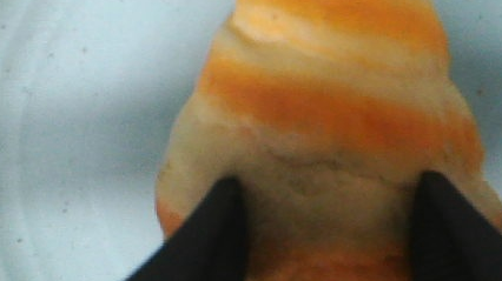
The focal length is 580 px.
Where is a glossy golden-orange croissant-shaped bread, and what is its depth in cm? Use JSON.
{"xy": [325, 100], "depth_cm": 10.9}
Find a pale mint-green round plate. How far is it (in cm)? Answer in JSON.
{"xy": [79, 54], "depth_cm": 14.5}
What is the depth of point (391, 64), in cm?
11.6
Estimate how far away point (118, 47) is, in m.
0.15
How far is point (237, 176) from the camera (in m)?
0.11
